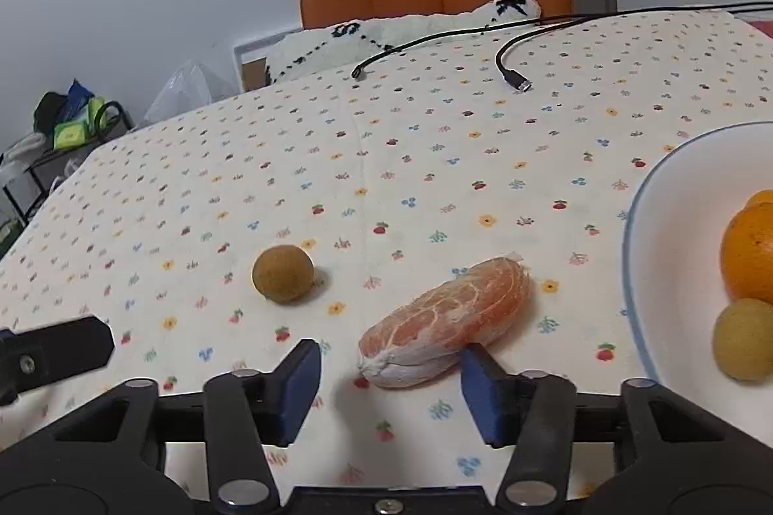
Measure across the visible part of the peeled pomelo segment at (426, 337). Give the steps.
Physical span ≈ 7.0 cm
Edges: (364, 377), (528, 273)
Apparent span = sqrt((528 - 364)^2 + (377 - 273)^2) = 194 px
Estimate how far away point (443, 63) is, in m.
0.40
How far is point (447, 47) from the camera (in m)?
0.44
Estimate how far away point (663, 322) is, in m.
0.13
